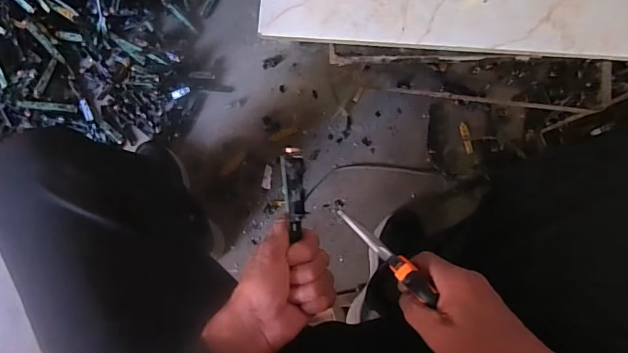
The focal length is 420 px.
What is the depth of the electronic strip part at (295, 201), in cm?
38.0
